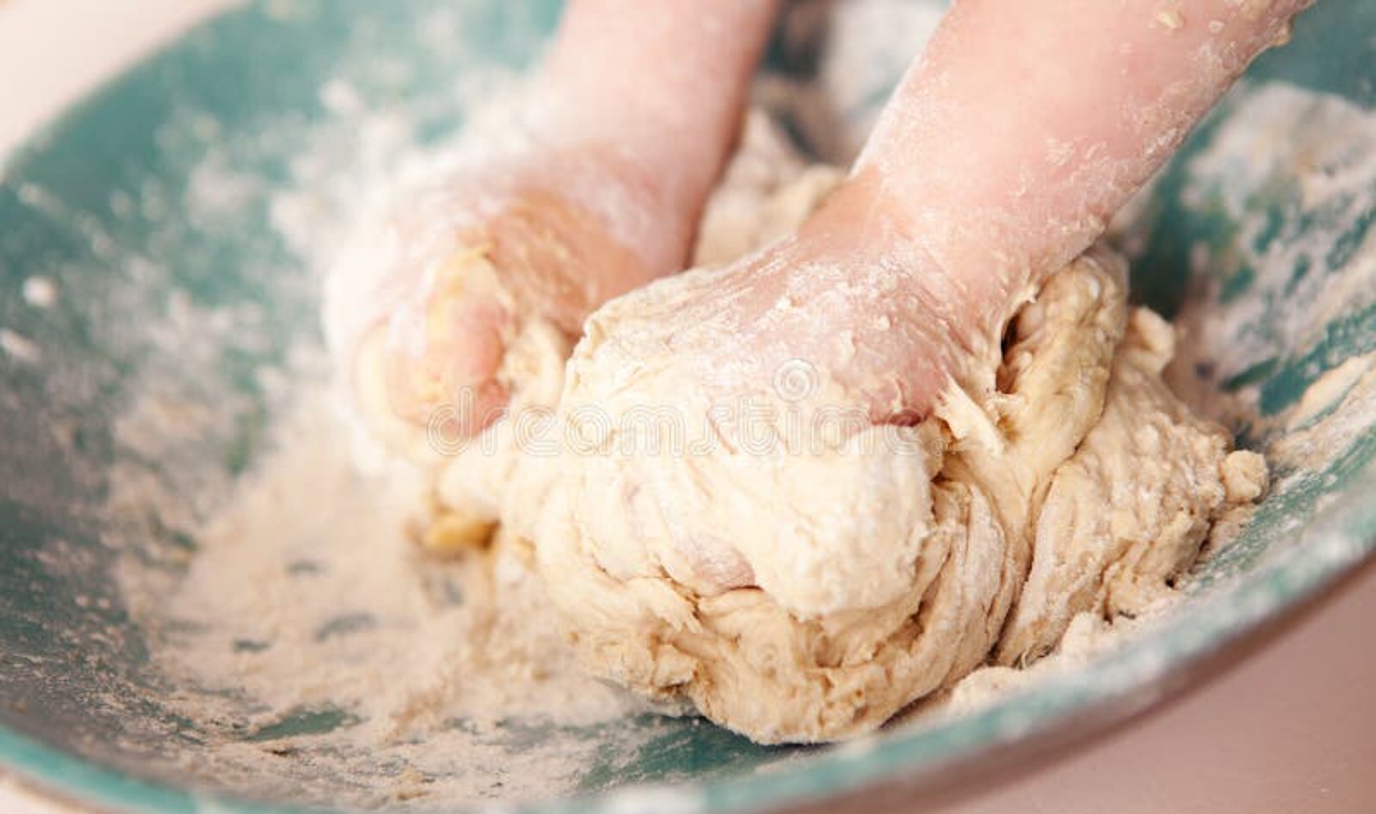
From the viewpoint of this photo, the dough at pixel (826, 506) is 36.2 centimeters away.
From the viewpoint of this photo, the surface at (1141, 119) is 37.2 centimeters away.
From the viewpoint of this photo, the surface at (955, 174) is 38.3 centimeters away.
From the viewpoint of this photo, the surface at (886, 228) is 39.0 centimeters away.
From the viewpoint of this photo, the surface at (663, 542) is 37.9 centimeters away.
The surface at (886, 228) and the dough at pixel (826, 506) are 7.3 centimeters apart.
